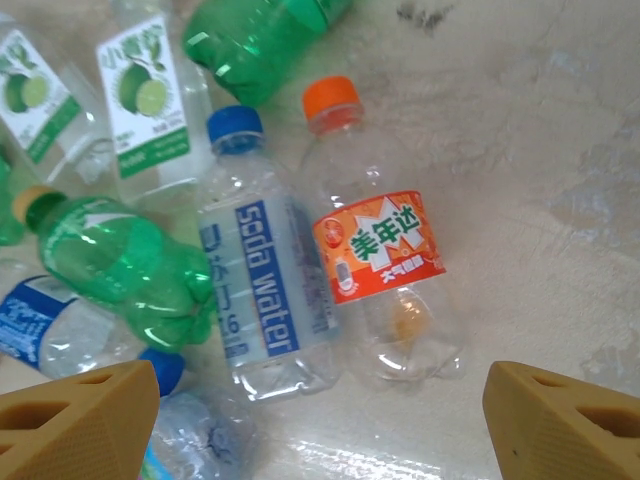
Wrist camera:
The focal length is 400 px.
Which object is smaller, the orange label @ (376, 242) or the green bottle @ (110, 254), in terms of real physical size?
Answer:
orange label
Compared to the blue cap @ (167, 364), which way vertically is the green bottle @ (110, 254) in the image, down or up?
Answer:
up
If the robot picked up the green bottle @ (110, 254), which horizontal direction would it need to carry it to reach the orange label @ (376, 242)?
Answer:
right
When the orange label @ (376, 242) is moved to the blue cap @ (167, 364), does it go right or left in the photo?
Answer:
left
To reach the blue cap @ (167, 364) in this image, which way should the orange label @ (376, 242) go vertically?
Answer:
down
